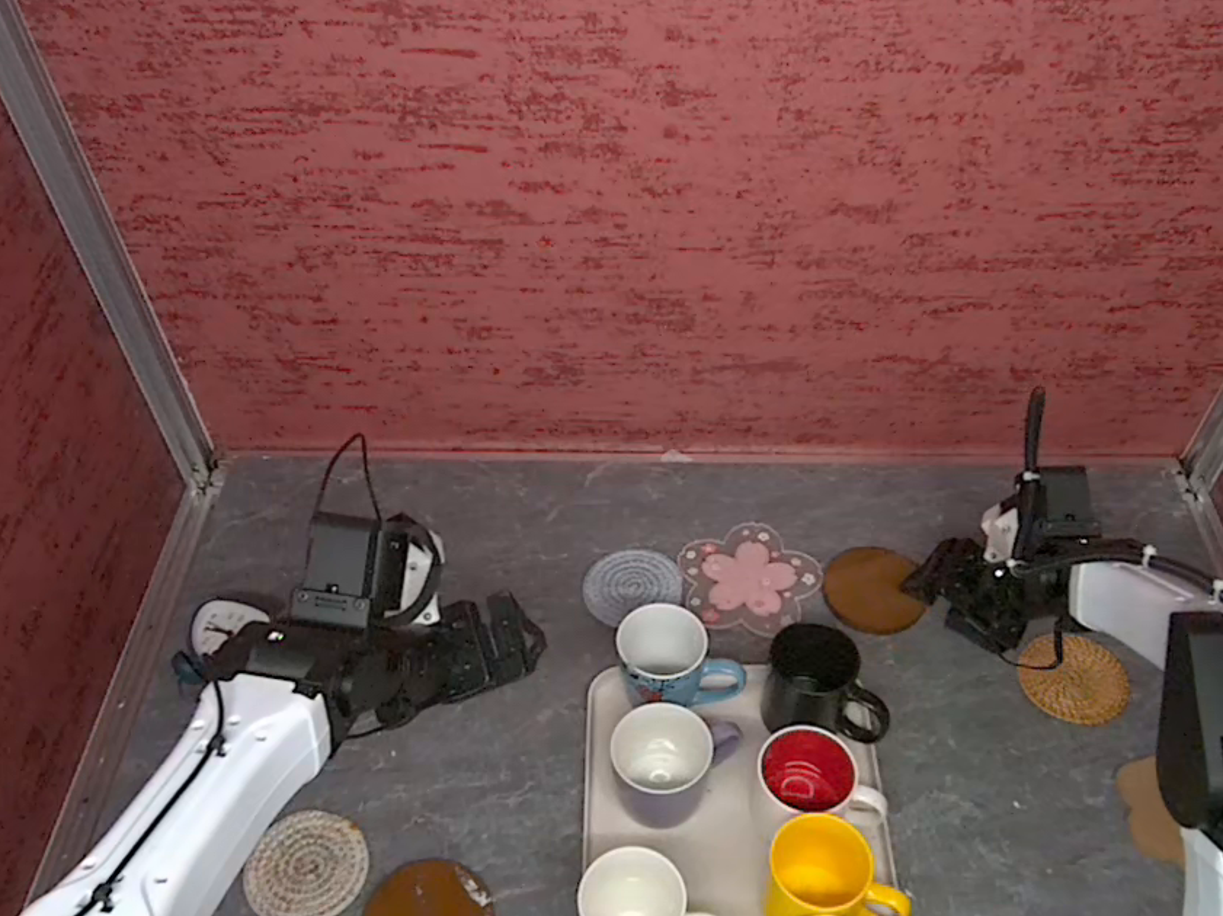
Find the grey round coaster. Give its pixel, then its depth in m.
(617, 583), 1.119 m
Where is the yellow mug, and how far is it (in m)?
(819, 867), 0.895 m
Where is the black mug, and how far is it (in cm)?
(810, 665), 95.4 cm
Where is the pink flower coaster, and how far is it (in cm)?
(754, 580), 112.7 cm
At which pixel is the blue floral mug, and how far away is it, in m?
(662, 646), 1.002 m
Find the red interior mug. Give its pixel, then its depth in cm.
(804, 768), 95.6 cm
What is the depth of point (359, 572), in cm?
65.8
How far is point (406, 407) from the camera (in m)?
1.22
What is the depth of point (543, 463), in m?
1.25
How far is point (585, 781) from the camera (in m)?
0.96
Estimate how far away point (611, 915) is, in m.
0.88
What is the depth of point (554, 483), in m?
1.23
